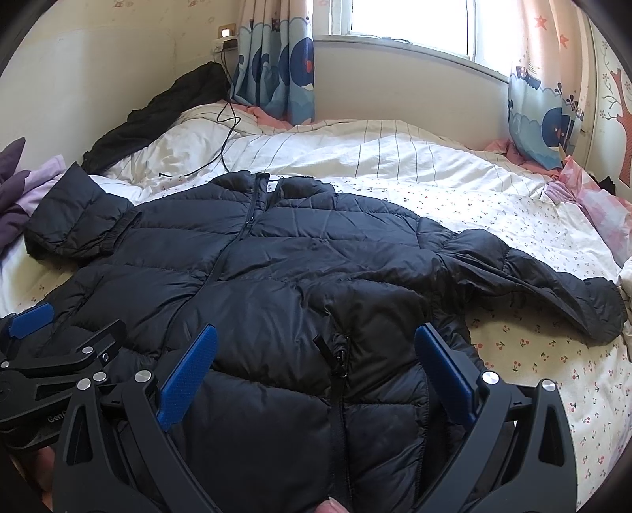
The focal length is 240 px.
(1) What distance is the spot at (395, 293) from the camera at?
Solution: The camera is 0.195 m from the spot at (395, 293).
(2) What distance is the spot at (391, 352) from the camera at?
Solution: The camera is 0.175 m from the spot at (391, 352).
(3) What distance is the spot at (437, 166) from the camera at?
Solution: The camera is 0.592 m from the spot at (437, 166).
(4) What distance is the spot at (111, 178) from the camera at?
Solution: The camera is 0.507 m from the spot at (111, 178).
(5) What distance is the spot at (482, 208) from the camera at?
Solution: The camera is 0.448 m from the spot at (482, 208).
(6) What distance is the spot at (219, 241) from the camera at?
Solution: The camera is 0.299 m from the spot at (219, 241).
